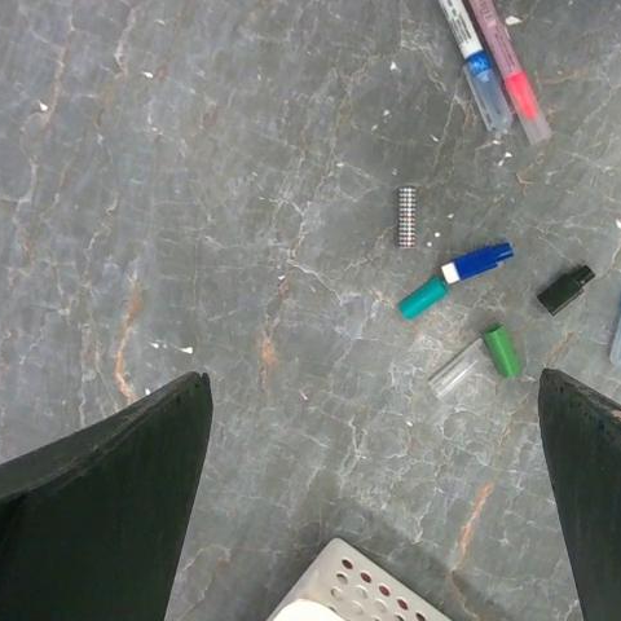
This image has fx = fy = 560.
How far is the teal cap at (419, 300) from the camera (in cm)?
34.2
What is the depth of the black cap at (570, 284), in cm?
30.8
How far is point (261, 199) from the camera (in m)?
0.35
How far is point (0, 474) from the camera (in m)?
0.08
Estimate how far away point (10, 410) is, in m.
0.41
